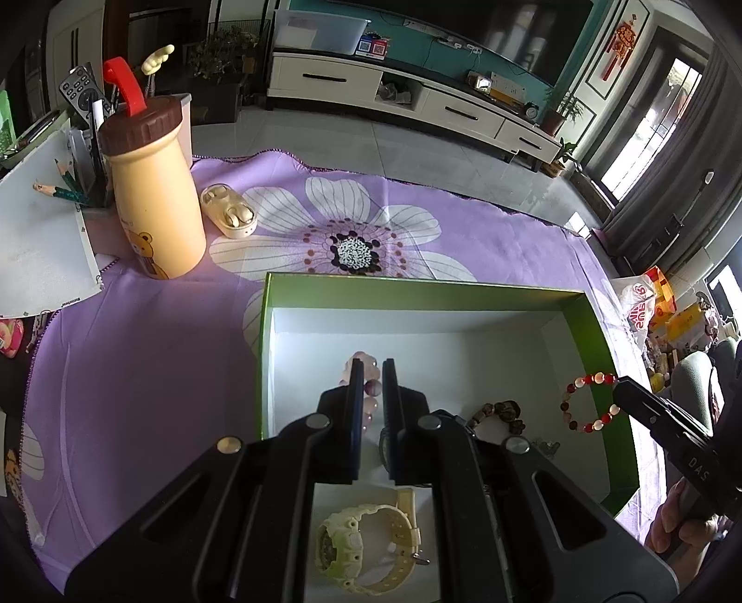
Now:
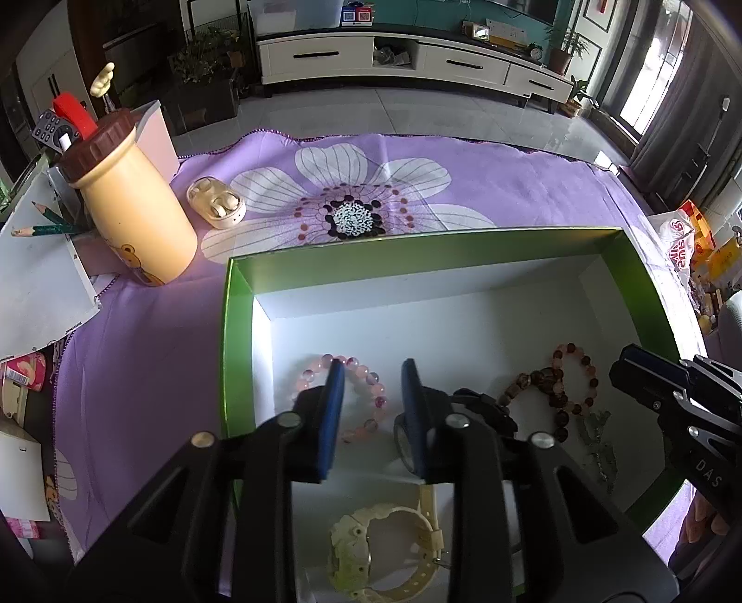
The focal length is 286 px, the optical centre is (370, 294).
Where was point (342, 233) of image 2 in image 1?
[343, 264]
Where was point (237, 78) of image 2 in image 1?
[245, 84]
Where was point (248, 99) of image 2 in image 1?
[249, 107]
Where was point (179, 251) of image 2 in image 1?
[191, 251]
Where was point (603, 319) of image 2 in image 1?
[558, 366]
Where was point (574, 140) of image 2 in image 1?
[551, 199]
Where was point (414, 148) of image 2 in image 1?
[412, 196]
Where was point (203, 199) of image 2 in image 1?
[218, 205]
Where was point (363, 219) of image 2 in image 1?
[363, 255]
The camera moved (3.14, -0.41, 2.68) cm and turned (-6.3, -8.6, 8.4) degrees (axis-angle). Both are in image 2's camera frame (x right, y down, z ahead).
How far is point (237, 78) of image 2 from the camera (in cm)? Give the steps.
Same point in image 1: (245, 84)
Lens distortion: too large to triangulate
Depth by eye ≈ 105.2 cm
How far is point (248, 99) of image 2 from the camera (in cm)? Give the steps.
Same point in image 1: (249, 107)
Lens distortion: too large to triangulate
Depth by eye ≈ 126.3 cm
